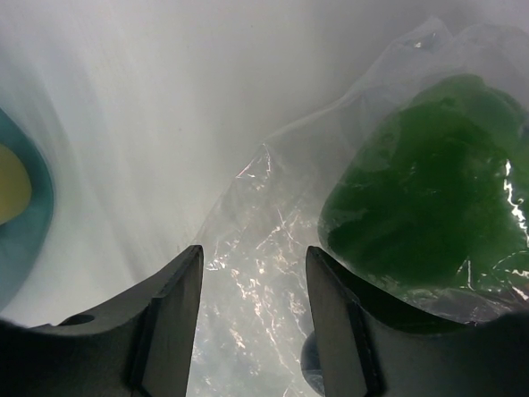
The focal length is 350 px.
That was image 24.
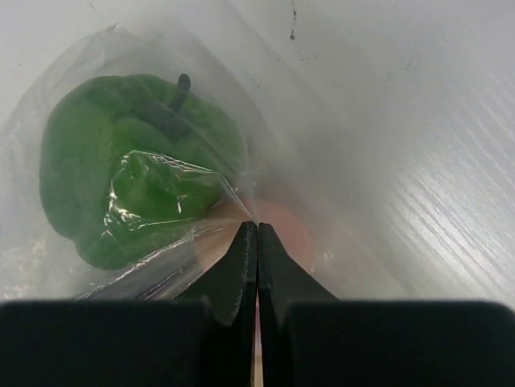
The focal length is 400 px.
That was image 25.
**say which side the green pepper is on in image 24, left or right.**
Right

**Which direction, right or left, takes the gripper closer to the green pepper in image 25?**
Left

